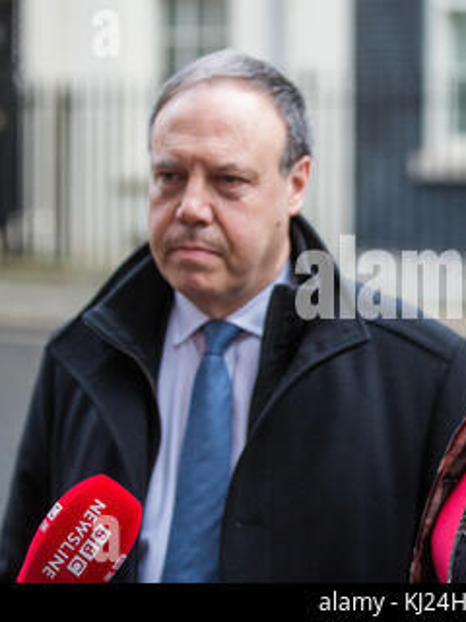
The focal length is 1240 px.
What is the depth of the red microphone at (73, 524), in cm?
198.2
